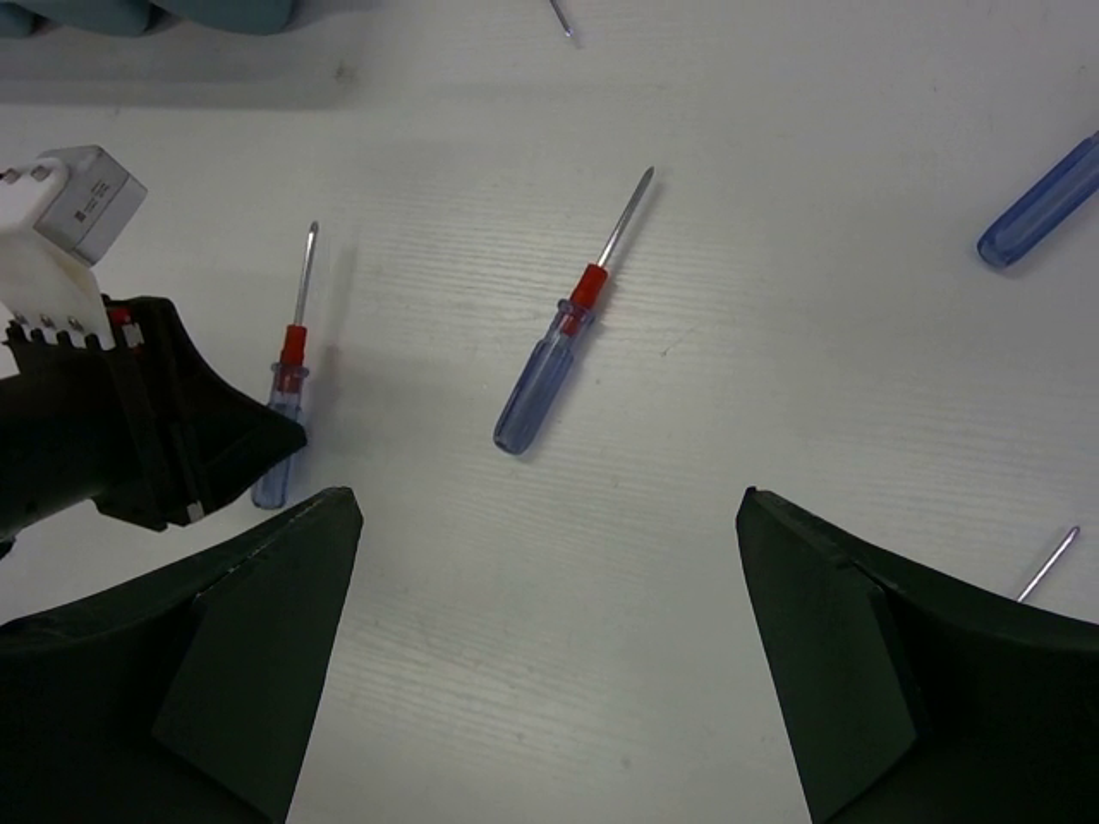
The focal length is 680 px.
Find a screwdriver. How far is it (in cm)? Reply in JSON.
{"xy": [552, 359], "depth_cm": 33.3}
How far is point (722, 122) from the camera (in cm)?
33.5
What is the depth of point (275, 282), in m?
0.413
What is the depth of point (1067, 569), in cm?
26.7
